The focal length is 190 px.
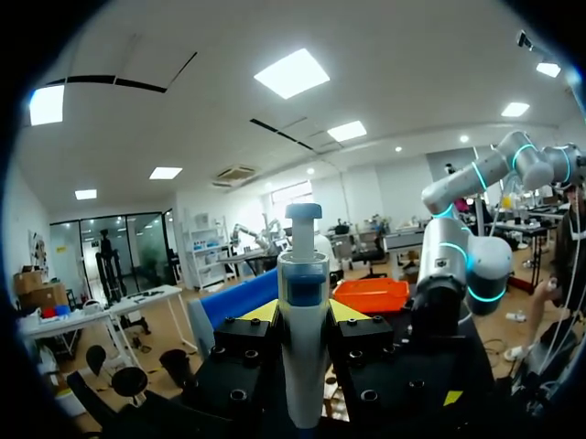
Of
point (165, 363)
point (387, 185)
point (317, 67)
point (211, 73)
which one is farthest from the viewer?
point (387, 185)

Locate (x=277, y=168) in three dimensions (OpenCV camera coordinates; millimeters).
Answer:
(-602, -1489, 4628)

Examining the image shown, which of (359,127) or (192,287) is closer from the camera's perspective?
(359,127)

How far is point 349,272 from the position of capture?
3.835 meters

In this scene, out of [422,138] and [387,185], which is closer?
[422,138]

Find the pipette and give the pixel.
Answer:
(302, 338)

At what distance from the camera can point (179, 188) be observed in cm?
422.6

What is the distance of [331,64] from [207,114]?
154.6 centimetres

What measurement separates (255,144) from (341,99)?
166.4 centimetres

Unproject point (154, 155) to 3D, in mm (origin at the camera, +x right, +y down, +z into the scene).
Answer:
(-2360, -1181, 2269)

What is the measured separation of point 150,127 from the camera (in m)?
1.614

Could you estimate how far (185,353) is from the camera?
1162mm

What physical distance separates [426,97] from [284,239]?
3.011m

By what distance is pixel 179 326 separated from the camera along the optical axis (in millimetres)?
2135

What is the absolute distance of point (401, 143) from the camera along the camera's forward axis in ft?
11.795

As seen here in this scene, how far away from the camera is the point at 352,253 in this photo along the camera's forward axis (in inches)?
158.00

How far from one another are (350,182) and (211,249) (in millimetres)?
4158

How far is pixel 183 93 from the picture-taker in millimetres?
1342
